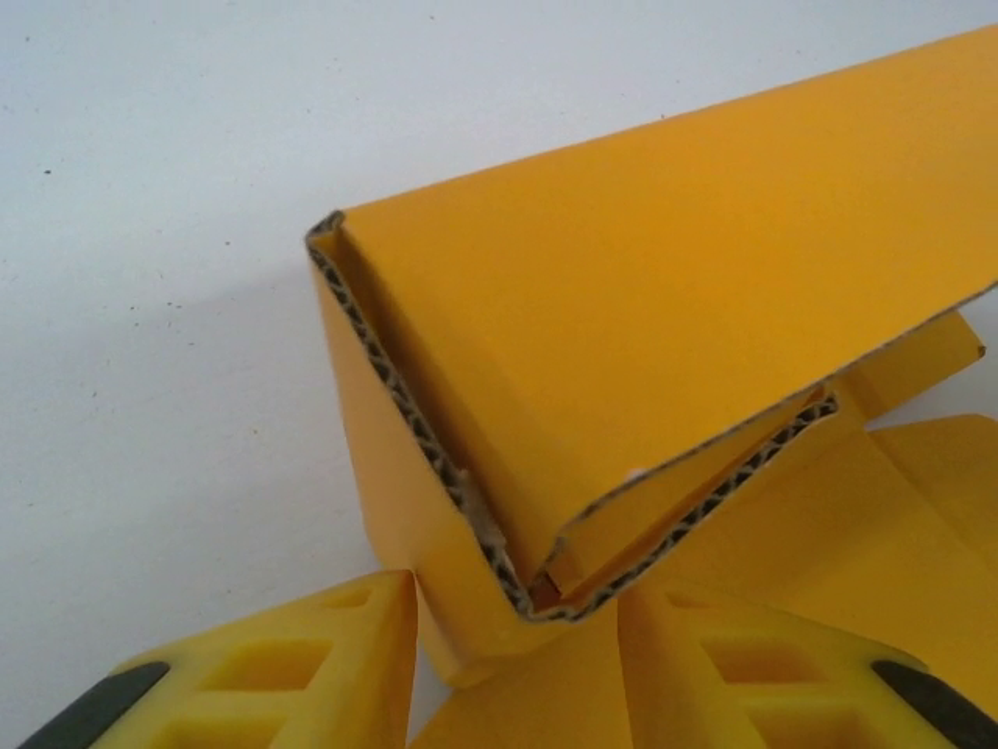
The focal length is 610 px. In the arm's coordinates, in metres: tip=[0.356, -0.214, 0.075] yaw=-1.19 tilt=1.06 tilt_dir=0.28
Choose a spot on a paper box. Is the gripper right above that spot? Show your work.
Paper box: at (594, 342)
Where the gripper would land: (506, 601)
Error right in the picture ≈ 0.002 m
Error up in the picture ≈ 0.015 m
Picture right, in the arm's axes = (cos(yaw), sin(yaw)) = (cos(-1.19), sin(-1.19)) = (0.372, -0.928)
Picture up, in the arm's axes = (-sin(yaw), cos(yaw)) = (0.928, 0.372)
Move = error right * picture right + error up * picture up = 0.002 * (0.372, -0.928) + 0.015 * (0.928, 0.372) = (0.015, 0.004) m
Target = tip + move = (0.356, -0.214) + (0.015, 0.004) = (0.371, -0.210) m
Distance to move = sqrt(0.015^2 + 0.004^2) = 0.016 m
Lined up (within 0.02 m)? 0.016 < 0.02, so yes
